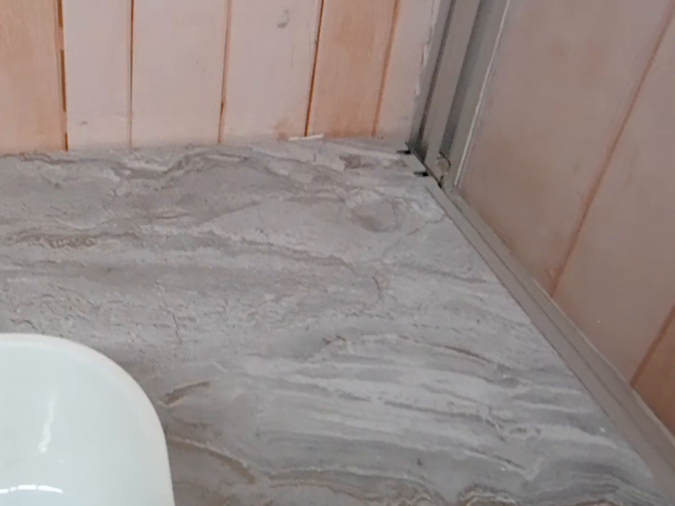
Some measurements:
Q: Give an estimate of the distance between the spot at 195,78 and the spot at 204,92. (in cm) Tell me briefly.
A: The distance is about 1.2 cm.
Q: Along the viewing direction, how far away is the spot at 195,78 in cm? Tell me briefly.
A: The spot at 195,78 sits about 48.6 cm away.
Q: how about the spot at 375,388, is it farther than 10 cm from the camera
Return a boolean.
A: True
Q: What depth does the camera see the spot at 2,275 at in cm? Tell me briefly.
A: 33.5 cm.
